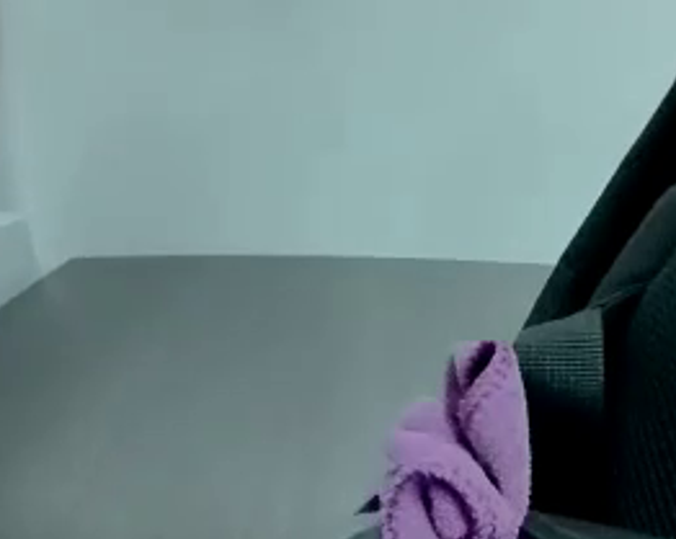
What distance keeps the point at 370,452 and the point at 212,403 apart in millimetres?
120

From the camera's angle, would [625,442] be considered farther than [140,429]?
No

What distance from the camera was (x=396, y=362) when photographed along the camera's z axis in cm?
31.6

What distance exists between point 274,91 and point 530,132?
342 mm

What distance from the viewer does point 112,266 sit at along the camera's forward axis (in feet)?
1.77

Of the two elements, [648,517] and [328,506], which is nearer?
[648,517]

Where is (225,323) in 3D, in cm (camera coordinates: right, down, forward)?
(-10.9, 5.0, 38.6)

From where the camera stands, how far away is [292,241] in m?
0.56

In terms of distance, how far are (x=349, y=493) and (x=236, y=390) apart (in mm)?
127

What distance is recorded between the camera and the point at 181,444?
0.24 metres

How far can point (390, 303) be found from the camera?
42.6 cm

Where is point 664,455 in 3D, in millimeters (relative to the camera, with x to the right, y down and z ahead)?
(72, 42, 61)

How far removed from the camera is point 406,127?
504mm

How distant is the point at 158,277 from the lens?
1.640ft

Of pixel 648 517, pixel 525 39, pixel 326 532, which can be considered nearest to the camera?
pixel 648 517

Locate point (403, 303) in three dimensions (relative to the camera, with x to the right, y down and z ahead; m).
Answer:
(0.071, 0.036, 0.425)

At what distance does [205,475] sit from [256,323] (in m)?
0.18

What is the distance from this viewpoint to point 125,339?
0.36 m

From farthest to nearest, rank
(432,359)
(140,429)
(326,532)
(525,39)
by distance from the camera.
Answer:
(525,39) > (432,359) > (140,429) > (326,532)

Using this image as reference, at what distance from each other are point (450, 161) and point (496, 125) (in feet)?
0.27

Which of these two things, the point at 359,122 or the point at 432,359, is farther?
the point at 359,122

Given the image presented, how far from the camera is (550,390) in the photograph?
0.10m

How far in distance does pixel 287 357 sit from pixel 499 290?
0.912 feet
